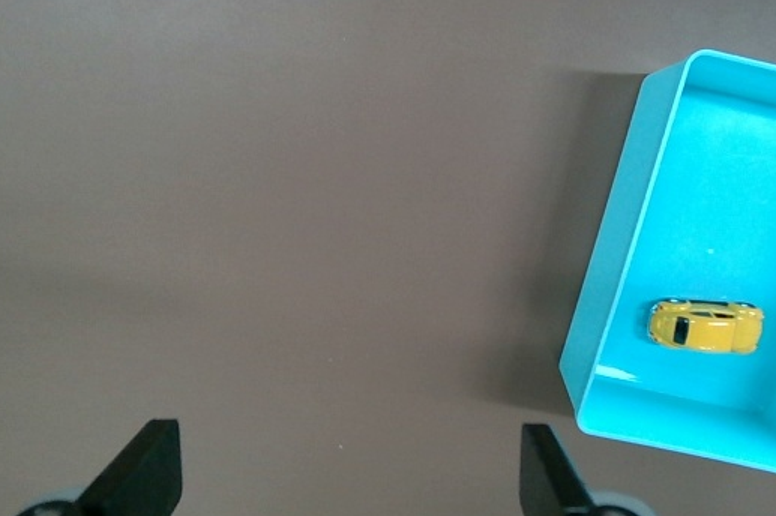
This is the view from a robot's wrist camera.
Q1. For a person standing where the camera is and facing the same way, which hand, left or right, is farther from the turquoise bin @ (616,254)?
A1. left

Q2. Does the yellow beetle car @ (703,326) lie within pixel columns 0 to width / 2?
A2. no

